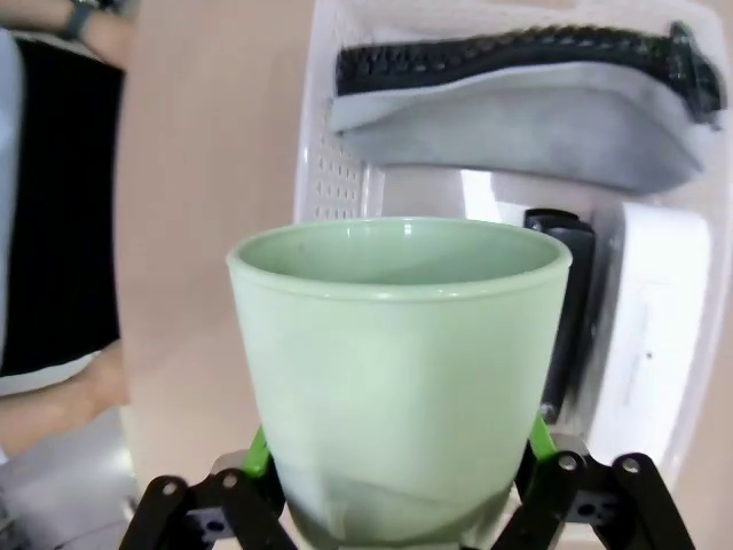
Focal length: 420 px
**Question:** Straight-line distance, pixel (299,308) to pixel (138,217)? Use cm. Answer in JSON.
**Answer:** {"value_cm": 29.8}

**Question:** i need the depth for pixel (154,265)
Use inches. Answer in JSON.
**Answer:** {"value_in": 12.0}

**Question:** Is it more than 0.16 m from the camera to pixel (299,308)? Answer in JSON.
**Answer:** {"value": false}

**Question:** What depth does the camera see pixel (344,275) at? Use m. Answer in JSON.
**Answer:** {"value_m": 0.139}

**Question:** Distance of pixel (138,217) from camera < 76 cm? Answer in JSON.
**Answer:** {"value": true}

